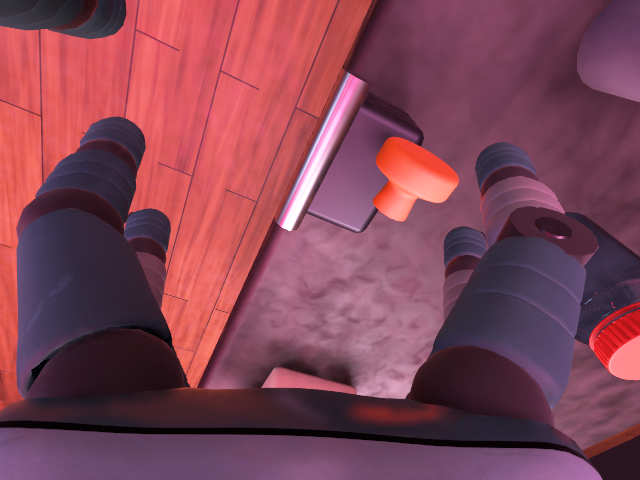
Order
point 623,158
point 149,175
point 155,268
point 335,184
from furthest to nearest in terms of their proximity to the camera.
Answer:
point 149,175 → point 623,158 → point 335,184 → point 155,268

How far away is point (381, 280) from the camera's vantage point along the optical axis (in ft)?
1.179

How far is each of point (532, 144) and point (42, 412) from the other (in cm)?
33.0

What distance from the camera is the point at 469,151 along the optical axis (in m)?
0.275

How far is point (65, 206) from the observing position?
6.7 cm

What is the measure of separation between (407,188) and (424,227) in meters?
0.159

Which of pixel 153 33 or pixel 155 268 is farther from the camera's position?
pixel 153 33

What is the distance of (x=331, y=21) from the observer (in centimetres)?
88.6

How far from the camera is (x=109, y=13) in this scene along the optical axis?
6.6cm

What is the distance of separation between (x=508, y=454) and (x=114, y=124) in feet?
0.405

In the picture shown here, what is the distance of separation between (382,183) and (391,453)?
0.207 metres

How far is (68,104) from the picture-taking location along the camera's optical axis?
3.316 ft

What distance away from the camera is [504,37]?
0.748 feet

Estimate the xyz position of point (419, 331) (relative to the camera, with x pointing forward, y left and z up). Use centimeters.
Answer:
(40.9, -12.5, -11.5)

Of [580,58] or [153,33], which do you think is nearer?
[580,58]

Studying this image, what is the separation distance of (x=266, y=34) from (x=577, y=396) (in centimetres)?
105.8

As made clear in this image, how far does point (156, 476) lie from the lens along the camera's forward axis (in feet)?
0.096

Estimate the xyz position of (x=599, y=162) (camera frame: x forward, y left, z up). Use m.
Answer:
(0.281, -0.242, 0.067)

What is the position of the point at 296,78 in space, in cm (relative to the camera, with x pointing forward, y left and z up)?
(96.8, 7.0, 48.2)

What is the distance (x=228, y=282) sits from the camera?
143.9 cm

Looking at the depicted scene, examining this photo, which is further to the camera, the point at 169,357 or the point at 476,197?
the point at 476,197

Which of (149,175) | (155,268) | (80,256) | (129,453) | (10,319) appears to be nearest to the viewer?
(129,453)

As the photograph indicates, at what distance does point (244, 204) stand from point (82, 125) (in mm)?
564
